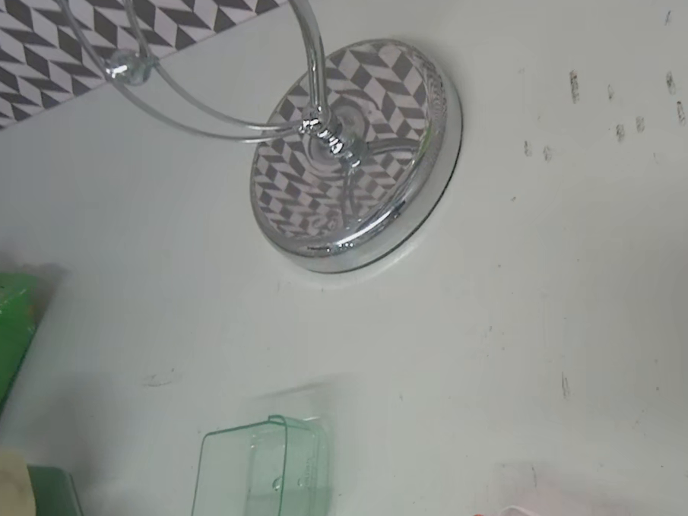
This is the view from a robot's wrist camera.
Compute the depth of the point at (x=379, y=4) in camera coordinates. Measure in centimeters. 39.2
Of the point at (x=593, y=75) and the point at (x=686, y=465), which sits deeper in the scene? point at (x=593, y=75)
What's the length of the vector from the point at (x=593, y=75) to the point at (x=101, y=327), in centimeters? 37.1
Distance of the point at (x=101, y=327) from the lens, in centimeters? 42.4
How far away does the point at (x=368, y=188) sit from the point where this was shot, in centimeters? 30.4
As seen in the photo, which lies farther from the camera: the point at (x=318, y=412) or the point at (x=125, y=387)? point at (x=125, y=387)
